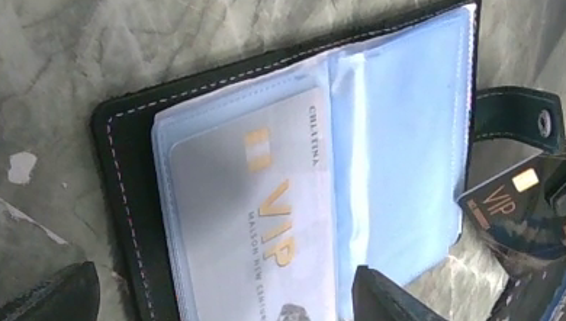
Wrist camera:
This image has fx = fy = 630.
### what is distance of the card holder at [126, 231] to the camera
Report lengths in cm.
14.9 cm

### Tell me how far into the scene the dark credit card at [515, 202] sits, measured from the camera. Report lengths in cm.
25.4 cm

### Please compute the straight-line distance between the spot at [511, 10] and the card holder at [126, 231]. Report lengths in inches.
7.5 in

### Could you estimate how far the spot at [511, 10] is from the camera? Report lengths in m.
0.263 m

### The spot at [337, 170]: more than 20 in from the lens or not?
no

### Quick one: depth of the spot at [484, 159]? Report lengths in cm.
27.5 cm

